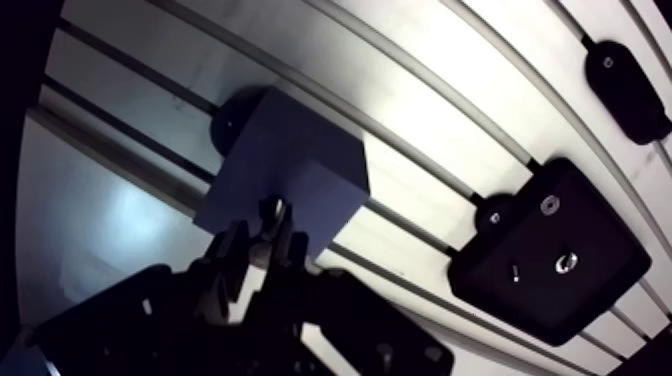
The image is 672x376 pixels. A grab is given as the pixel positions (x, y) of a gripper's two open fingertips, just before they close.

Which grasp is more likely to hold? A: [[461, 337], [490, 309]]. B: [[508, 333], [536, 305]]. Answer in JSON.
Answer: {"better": "B", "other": "finger_hits_object"}

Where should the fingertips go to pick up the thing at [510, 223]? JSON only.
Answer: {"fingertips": [[598, 236], [631, 192]]}

